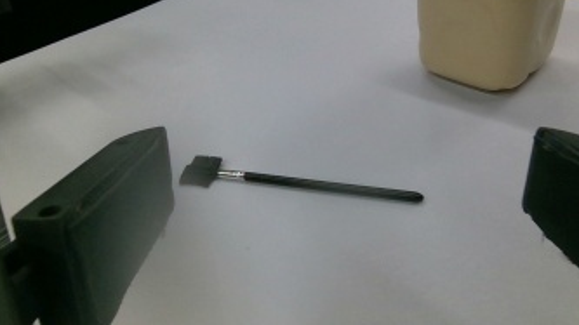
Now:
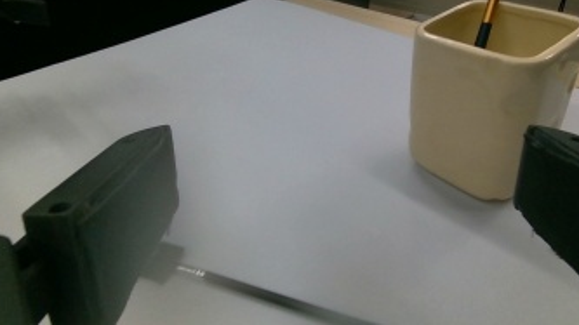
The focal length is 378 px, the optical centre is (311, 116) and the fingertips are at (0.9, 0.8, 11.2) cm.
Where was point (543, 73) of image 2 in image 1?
out of view
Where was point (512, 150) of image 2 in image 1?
[516, 34]
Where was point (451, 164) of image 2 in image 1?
[460, 61]
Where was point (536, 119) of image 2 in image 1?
[536, 1]
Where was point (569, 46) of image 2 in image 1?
out of view
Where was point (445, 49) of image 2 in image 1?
out of view
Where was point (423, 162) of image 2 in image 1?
[434, 68]
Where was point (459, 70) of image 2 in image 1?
out of view
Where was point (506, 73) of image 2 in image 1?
out of view
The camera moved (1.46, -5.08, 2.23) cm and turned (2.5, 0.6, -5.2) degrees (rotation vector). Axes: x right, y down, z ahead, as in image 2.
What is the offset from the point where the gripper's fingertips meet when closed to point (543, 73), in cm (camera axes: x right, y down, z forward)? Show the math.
Same point in image 1: out of view, so can't triangulate
Depth ~ 19.7 cm
Right of the camera = (x - centre x) * depth / focal length = (543 - 311) * 19.7 / 378 = 12.1 cm
Down from the camera = (y - centre y) * depth / focal length = (73 - 116) * 19.7 / 378 = -2.2 cm
From the fingertips = (right, down, depth) - fingertips = (12.1, -2.2, 19.7) - (0.9, 0.8, 11.2) = (11.2, -3.0, 8.5) cm
Would closing now pinch that exact spot? no
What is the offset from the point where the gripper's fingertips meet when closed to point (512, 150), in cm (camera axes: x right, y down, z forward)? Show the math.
Same point in image 1: (516, 34)
Lens distortion: small
With the camera's turn undone = (516, 34) rotated by (-2.5, -0.6, 5.2) degrees = (515, 70)
Disparity in y = 70 - 150 = -80 px
Pixels from centre = 70 - 116 = -46 px
Depth = (focal length * move down - pixels from centre * move ahead) / disparity = (378 * (-5.08) - (-46) * 2.23) / (-80) = (-1920.24 - (-102.58)) / (-80) = -1817.66 / (-80) = 22.7 cm
Right of the camera = (x - centre x) * depth / focal length = (512 - 311) * 22.7 / 378 = 12.1 cm
Down from the camera = (y - centre y) * depth / focal length = (150 - 116) * 22.7 / 378 = 2.0 cm
From the fingertips = (right, down, depth) - fingertips = (12.1, 2.0, 22.7) - (0.9, 0.8, 11.2) = (11.2, 1.2, 11.5) cm
Would closing now pinch that exact spot? no
